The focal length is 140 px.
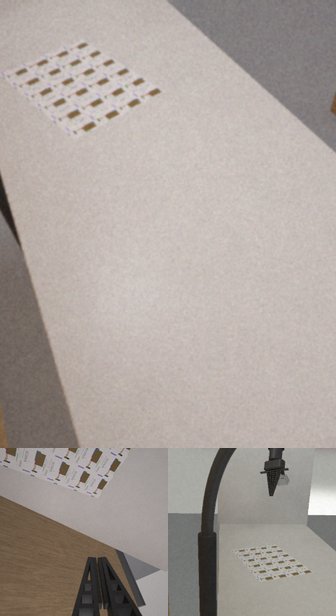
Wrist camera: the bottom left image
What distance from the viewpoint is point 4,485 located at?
0.975 ft

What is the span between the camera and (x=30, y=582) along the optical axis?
0.586 meters

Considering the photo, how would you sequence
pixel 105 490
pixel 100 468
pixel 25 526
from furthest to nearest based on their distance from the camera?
pixel 25 526, pixel 105 490, pixel 100 468

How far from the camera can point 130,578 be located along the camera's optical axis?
1663 millimetres

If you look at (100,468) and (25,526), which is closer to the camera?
(100,468)

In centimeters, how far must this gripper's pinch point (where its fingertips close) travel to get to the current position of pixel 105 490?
30.2

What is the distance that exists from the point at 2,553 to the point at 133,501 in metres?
0.540

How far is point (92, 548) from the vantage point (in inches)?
44.37

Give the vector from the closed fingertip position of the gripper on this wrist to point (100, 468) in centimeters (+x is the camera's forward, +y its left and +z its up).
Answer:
(22.0, -2.8, 16.1)

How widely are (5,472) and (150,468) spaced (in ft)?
1.069

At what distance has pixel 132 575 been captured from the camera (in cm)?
170.2

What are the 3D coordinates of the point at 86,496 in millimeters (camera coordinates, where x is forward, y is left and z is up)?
(366, -6, 92)

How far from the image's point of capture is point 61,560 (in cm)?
79.7

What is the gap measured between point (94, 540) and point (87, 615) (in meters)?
1.170

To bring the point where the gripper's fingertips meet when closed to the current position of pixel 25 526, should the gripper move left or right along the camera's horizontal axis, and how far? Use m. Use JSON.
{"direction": "left", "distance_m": 0.326}

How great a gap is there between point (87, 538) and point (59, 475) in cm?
88.8

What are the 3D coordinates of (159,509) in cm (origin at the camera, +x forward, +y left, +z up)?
(46.9, -25.1, 7.5)

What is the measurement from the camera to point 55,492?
1.103ft

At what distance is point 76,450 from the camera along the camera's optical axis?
0.273m

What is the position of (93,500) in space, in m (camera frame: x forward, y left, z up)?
(0.380, -0.026, 0.087)

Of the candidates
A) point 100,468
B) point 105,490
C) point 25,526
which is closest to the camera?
point 100,468

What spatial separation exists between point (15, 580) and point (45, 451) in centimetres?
49.1

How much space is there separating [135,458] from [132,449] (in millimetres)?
23

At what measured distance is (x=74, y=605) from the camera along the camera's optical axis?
68.3 cm
